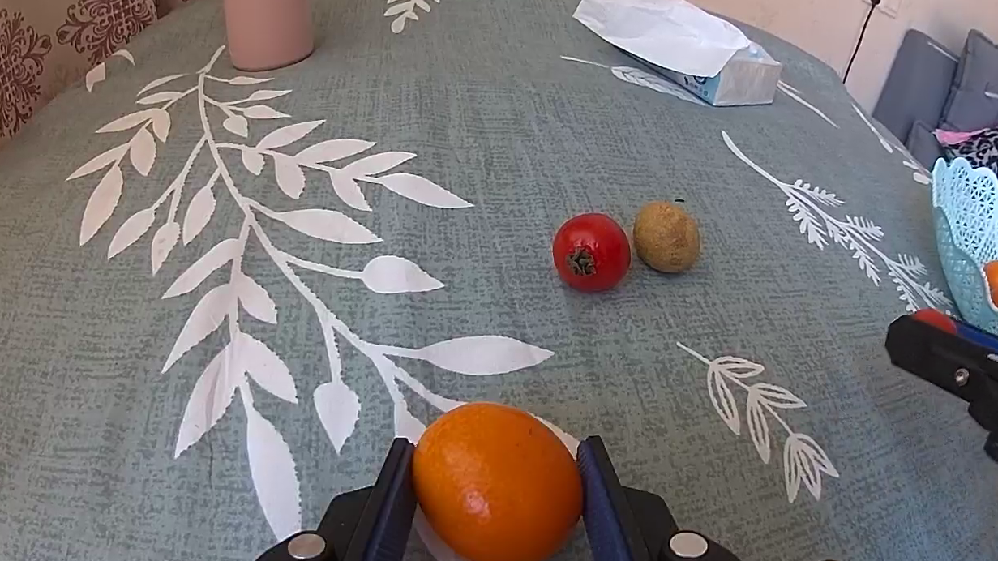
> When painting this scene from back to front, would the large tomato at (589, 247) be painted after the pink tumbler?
yes
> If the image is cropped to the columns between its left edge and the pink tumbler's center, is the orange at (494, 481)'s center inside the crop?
no
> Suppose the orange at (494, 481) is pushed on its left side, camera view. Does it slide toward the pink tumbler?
no
